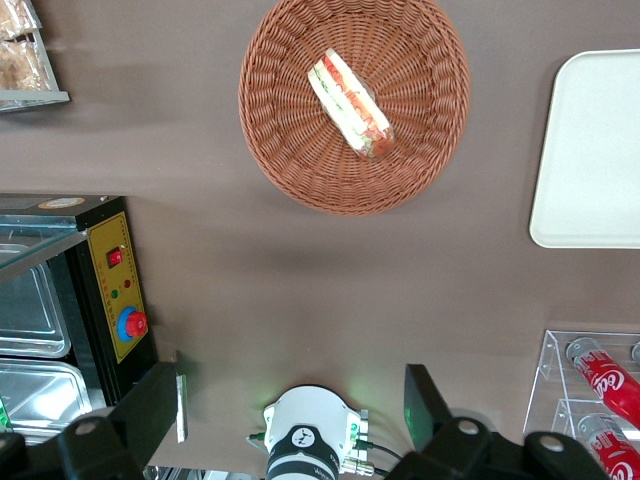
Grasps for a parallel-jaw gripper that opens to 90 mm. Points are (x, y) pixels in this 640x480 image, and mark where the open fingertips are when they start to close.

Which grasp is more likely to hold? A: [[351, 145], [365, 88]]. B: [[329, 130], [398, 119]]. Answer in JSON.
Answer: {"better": "B", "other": "finger_hits_object"}

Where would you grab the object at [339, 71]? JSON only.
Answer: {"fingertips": [[333, 129], [375, 95]]}

